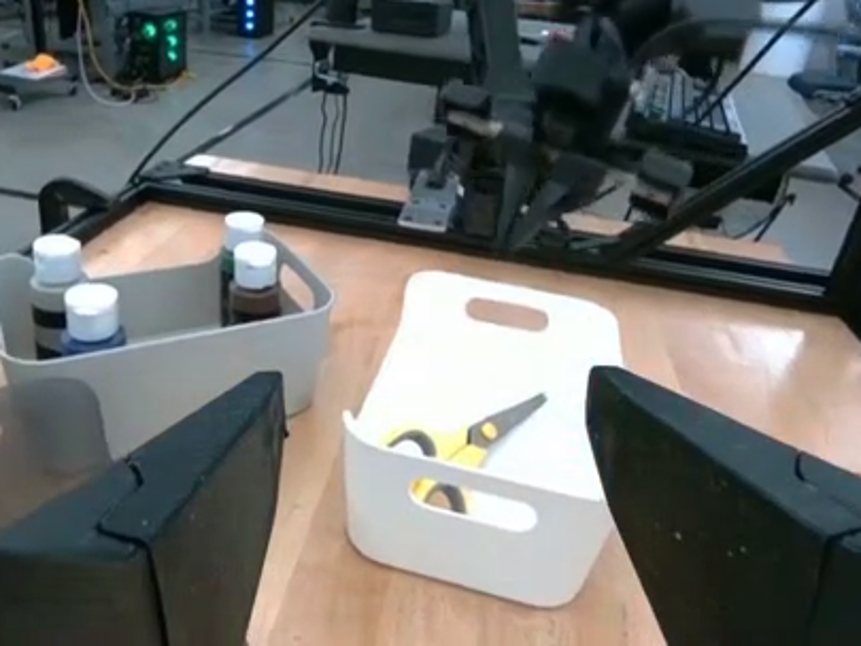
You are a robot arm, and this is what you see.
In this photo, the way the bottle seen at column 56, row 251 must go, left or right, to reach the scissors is right.
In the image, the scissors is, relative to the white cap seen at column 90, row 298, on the right.
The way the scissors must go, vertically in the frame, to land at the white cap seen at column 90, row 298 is up.
